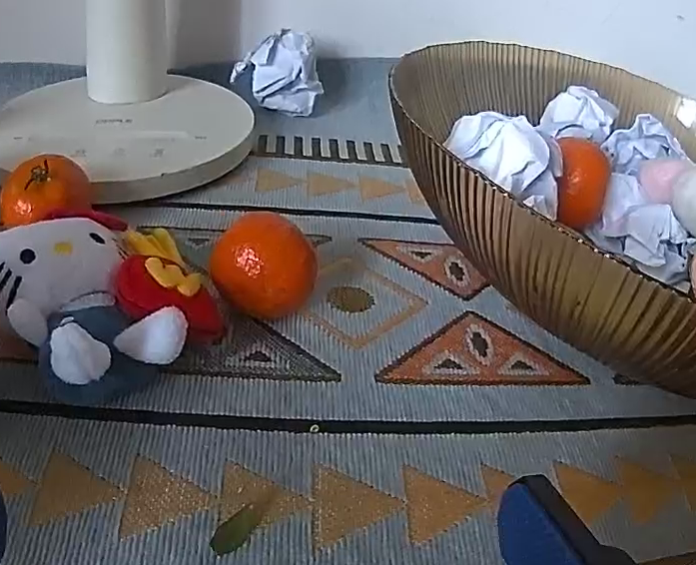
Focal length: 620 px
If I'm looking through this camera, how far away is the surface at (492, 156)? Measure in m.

About 0.197 m.

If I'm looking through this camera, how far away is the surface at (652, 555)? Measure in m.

About 0.166 m.

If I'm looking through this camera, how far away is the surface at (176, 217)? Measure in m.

About 0.274 m.

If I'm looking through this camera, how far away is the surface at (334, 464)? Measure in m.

About 0.179 m.

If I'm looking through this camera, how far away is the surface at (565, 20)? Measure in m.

About 0.407 m.

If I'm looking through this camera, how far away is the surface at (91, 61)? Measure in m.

About 0.323 m.

